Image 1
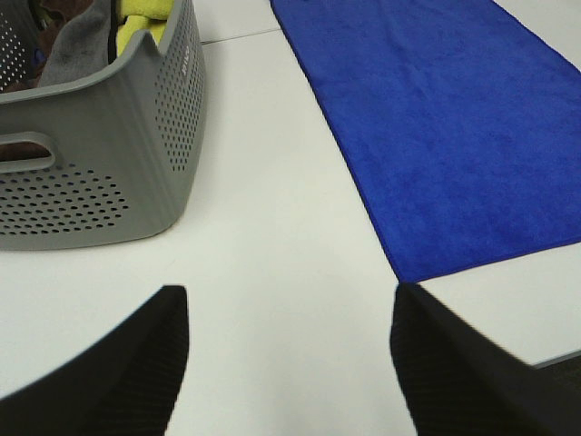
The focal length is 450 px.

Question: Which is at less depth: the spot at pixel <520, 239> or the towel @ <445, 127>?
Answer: spot at pixel <520, 239>

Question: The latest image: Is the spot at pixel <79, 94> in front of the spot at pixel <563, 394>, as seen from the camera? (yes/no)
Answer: no

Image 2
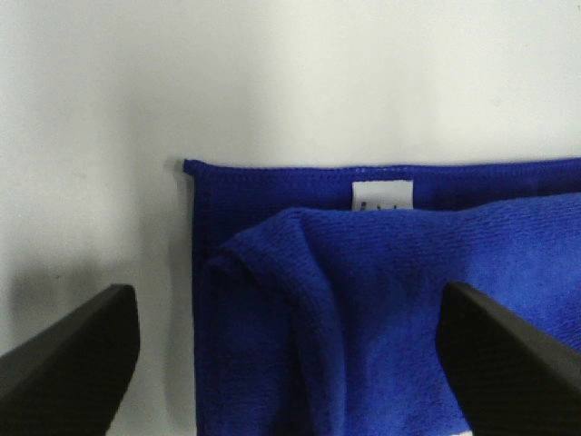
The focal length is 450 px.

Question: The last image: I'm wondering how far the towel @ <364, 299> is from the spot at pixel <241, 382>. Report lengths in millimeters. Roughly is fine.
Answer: 44

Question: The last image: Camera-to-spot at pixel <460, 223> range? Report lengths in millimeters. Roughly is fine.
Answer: 148

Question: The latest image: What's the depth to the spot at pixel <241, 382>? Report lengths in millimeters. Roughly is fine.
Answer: 133

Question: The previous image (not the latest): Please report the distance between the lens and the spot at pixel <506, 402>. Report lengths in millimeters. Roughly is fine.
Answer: 67

